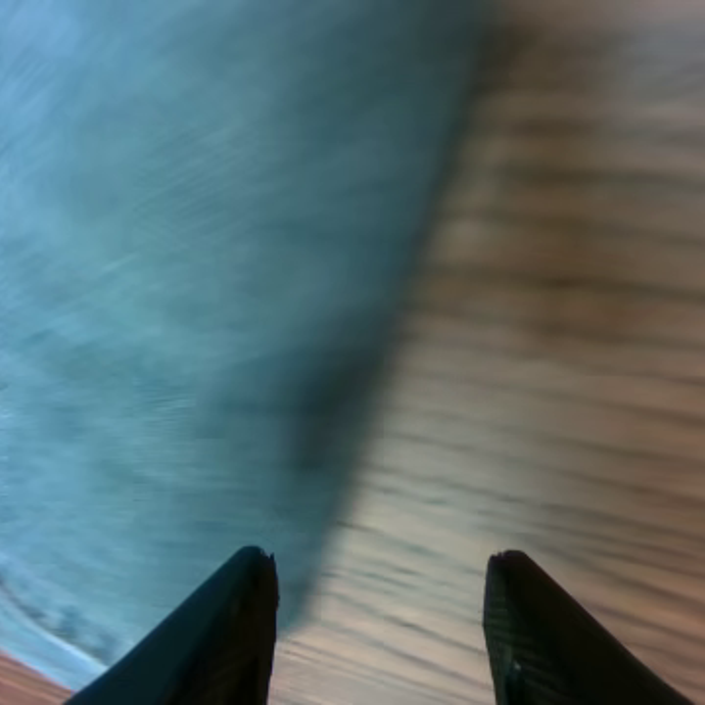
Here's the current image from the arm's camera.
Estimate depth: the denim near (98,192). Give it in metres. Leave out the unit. 0.131
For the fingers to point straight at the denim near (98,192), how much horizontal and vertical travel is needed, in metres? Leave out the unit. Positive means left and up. [0.058, 0.046]
